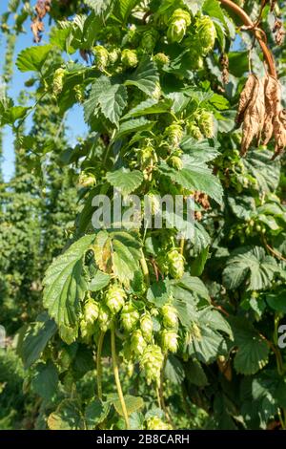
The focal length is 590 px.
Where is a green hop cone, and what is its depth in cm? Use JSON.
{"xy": [152, 363], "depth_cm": 68.9}
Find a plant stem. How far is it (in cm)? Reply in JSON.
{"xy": [117, 376], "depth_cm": 73.6}
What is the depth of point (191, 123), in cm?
79.4
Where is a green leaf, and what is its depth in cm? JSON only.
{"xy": [67, 288], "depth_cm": 70.7}
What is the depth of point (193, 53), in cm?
84.1
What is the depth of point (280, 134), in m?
0.874
